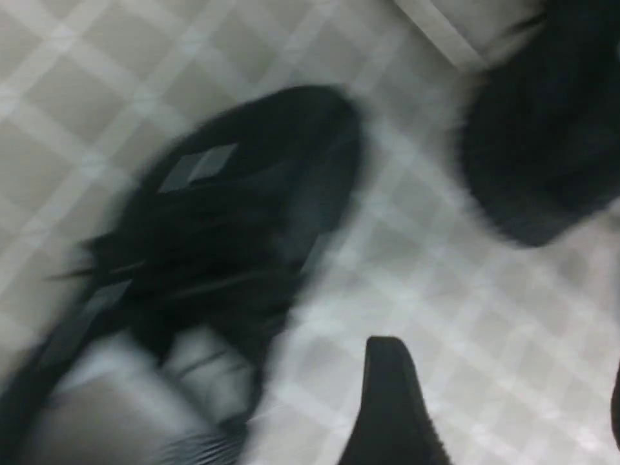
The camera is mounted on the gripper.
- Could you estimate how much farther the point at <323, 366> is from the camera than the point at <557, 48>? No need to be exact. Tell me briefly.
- It's 5 cm deeper.
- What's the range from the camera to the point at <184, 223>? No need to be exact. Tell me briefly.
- Maybe 22 cm.
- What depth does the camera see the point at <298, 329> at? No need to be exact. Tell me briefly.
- Maybe 31 cm.
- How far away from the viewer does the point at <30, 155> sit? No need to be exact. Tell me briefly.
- It's about 26 cm away.
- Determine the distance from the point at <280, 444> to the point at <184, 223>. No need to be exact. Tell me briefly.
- Roughly 14 cm.
